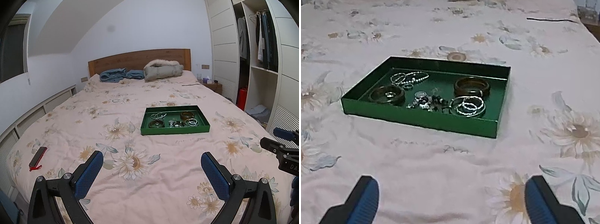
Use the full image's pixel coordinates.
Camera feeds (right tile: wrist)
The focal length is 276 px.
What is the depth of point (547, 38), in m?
0.921
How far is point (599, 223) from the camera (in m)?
0.275
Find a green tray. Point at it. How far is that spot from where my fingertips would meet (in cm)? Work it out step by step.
Where the fingertips would meet: at (454, 182), depth ≈ 12.9 cm
Green tray: at (384, 109), depth ≈ 47.9 cm
Ahead = object depth - fingertip depth = 47.9 - 12.9 = 35.0 cm
Right of the fingertips ≈ -12.1 cm
Down from the fingertips ≈ -3.1 cm
Straight-line distance = √(ahead² + right² + down²) = √(35.0² + (-12.1)² + (-3.1)²) = 37.2 cm
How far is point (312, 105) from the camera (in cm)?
53.2
